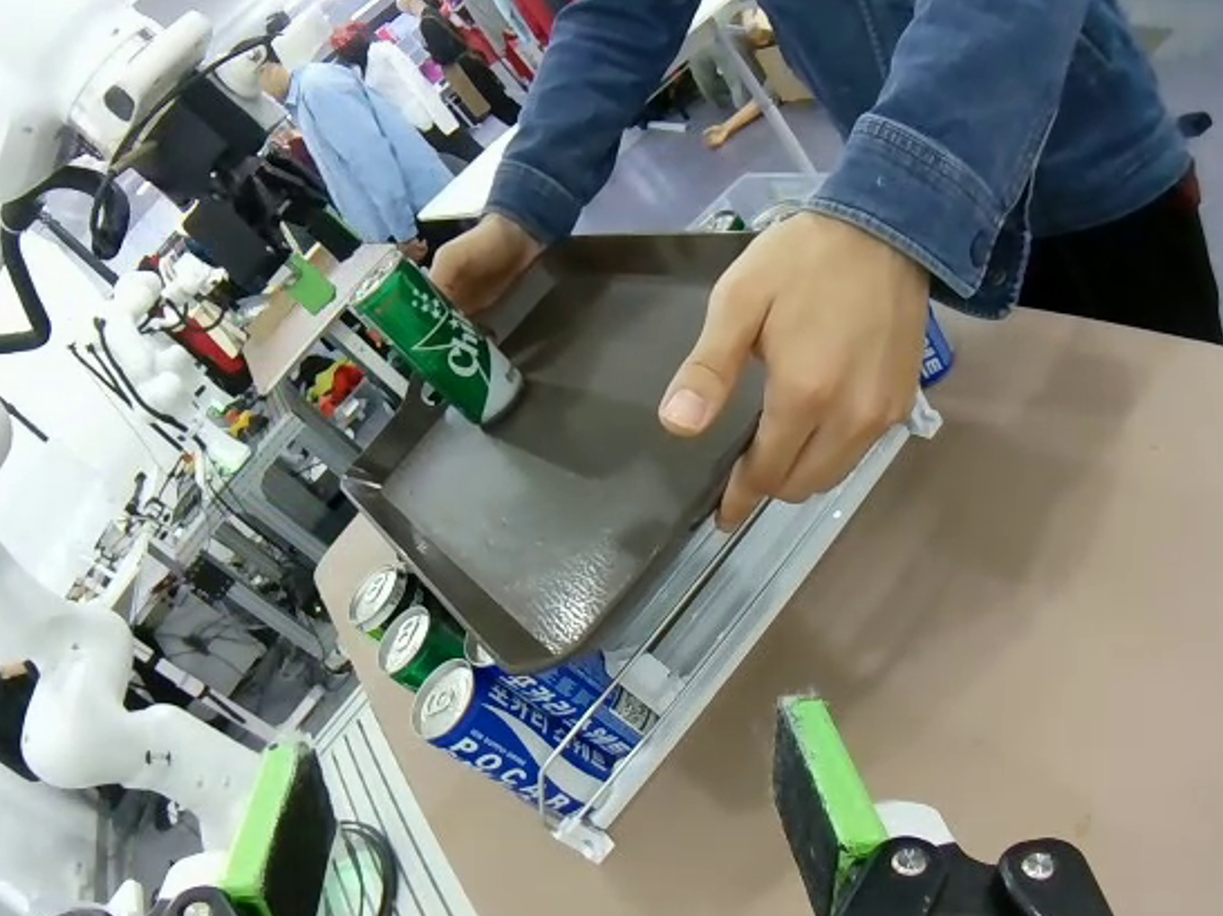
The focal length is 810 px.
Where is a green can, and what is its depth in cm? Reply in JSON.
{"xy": [444, 348], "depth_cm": 54.1}
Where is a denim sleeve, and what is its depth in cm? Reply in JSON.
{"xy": [614, 45], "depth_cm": 61.3}
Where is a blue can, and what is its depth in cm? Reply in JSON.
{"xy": [455, 717], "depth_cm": 43.7}
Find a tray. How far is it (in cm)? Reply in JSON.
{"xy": [540, 520], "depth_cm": 48.1}
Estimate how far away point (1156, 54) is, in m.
1.957
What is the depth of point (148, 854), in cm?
285.4
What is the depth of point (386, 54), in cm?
318.8
